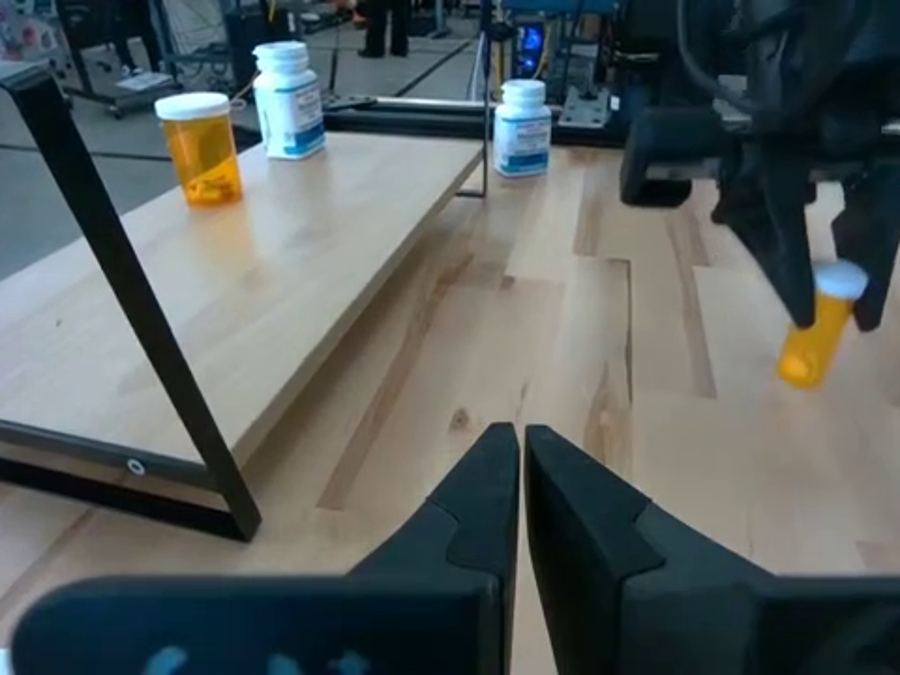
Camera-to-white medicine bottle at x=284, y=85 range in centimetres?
52.4 cm
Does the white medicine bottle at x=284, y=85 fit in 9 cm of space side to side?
yes
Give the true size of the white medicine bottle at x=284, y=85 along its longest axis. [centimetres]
9.9 cm
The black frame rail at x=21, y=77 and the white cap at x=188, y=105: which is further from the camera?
the white cap
